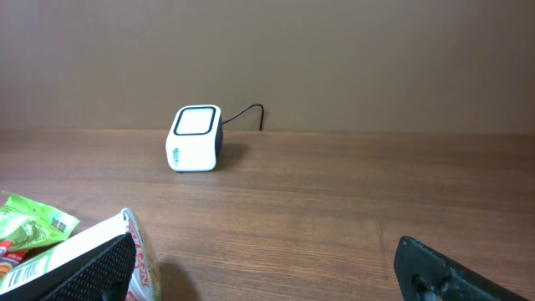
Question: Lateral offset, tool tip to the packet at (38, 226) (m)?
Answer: 0.280 m left or so.

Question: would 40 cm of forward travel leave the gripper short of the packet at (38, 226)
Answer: nope

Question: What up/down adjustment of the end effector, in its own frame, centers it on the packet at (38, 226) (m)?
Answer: It's 0.152 m down.

